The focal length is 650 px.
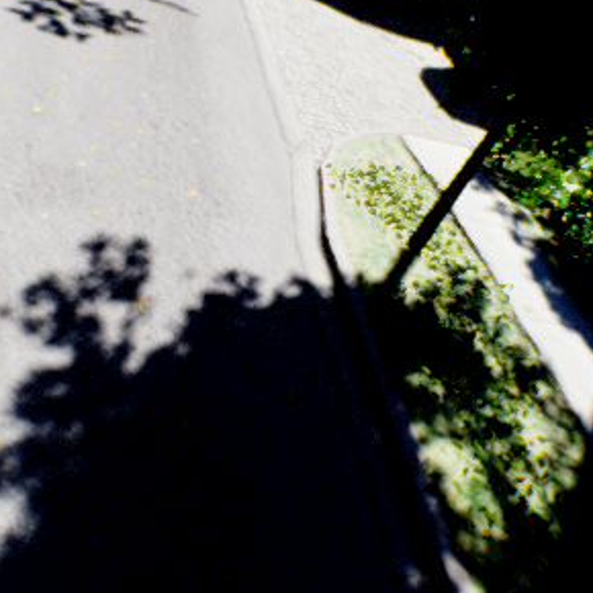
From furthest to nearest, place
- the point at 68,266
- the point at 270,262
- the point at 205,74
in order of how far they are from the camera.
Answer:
1. the point at 205,74
2. the point at 270,262
3. the point at 68,266

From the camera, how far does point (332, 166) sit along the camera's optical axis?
838 centimetres

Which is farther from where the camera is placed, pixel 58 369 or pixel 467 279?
pixel 467 279

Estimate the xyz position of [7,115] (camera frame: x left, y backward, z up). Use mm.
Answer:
(3119, -6539, 1953)

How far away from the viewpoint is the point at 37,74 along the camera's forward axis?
286 inches

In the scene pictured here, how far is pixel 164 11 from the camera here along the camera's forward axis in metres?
9.94

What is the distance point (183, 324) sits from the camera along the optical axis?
565cm

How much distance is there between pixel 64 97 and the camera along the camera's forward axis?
7.18 metres

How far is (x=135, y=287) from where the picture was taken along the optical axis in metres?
5.70

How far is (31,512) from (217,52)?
7535mm

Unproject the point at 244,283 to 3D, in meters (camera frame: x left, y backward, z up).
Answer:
(0.52, -6.34, 0.16)

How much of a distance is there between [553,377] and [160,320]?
4084 mm

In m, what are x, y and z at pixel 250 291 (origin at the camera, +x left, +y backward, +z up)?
(0.46, -6.30, 0.09)

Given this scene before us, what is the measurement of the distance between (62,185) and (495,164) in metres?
7.22

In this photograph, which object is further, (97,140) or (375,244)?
(375,244)

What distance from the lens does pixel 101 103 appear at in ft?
24.3

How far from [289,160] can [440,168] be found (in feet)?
8.44

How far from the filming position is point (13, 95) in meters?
6.81

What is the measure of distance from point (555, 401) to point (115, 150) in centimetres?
514

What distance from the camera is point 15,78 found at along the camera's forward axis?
7.04 meters

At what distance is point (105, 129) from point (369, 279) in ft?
11.0

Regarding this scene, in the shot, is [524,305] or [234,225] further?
[524,305]

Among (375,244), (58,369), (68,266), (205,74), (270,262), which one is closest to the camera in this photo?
(58,369)
